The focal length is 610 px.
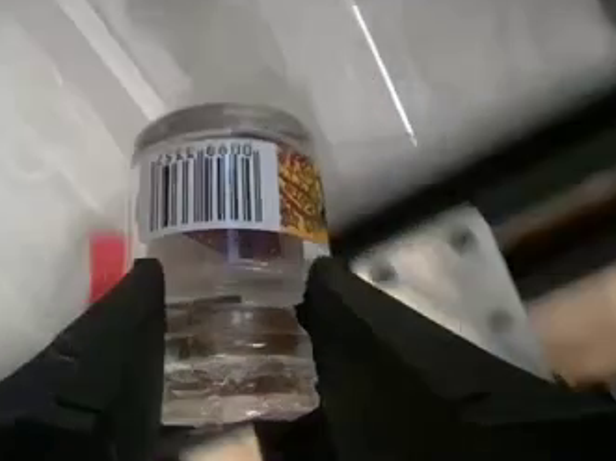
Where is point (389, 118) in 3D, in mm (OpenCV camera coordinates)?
(27, -39, 216)

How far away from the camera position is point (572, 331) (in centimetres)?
33.1

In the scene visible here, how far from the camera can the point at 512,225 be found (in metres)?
0.25

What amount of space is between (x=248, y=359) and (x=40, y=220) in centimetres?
13.3

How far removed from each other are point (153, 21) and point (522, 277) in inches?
7.09

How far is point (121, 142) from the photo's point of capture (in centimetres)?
19.4

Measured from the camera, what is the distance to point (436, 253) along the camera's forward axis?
0.23 m

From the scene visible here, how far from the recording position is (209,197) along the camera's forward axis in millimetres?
110

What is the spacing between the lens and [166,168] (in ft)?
0.37

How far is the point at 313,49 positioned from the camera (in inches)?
7.51

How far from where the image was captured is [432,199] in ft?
0.78

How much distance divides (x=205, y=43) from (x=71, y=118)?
49mm

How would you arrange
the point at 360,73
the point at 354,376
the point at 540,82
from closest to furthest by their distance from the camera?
the point at 354,376
the point at 360,73
the point at 540,82

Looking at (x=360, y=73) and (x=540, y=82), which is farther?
(x=540, y=82)

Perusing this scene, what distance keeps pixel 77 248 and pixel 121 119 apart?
0.06m

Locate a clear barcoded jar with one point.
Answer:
[233, 259]

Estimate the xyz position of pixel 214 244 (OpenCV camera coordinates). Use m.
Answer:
(-0.017, 0.002, 0.107)

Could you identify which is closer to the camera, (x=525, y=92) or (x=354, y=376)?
(x=354, y=376)
